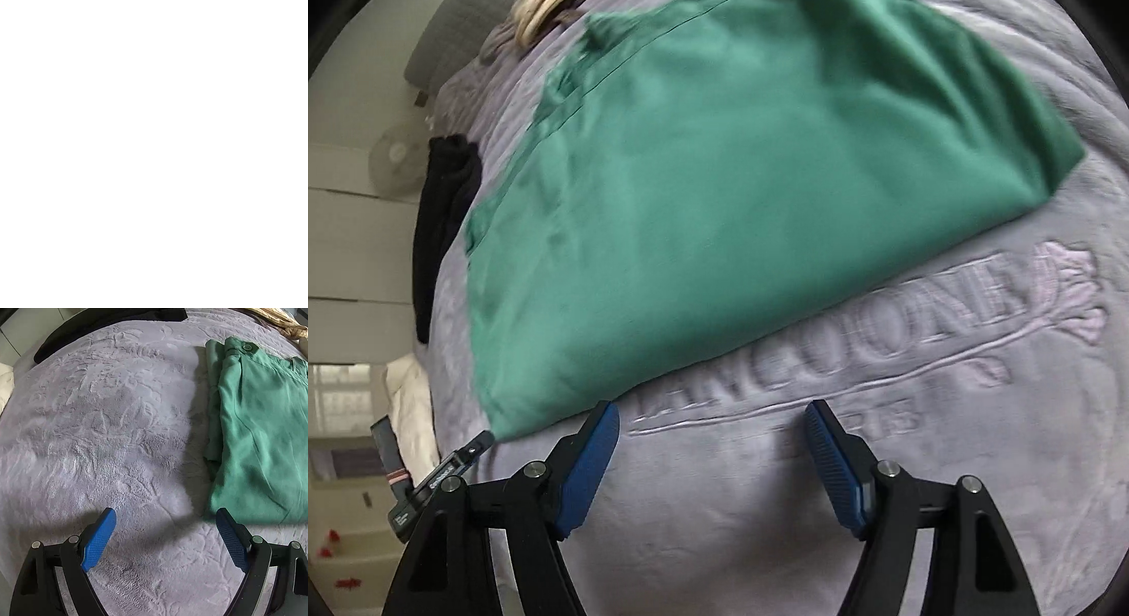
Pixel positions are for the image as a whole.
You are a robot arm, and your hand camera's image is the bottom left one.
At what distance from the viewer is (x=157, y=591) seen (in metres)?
0.12

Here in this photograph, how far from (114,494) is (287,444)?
0.25 meters

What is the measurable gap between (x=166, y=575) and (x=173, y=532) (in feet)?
0.18

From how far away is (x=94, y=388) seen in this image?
189 mm

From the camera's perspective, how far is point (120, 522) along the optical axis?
143mm

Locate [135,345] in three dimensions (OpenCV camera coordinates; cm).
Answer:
(-4.1, -22.6, 21.3)

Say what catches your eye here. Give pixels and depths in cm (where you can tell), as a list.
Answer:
- grey plush blanket (97, 431): 17.2 cm
- black garment (103, 319)
- beige cloth (280, 319)
- green garment (275, 440): 15.4 cm

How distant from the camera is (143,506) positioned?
14.9cm

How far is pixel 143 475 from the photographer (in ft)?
0.52

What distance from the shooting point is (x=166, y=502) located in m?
0.15

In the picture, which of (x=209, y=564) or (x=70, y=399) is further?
(x=70, y=399)

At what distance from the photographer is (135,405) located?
0.18m

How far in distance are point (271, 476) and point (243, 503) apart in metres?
0.06

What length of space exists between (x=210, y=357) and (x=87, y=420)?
0.760 feet

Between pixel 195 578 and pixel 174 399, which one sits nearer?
pixel 195 578

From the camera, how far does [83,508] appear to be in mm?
146

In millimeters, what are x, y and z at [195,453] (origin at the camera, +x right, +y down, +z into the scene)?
(47, -10, 162)
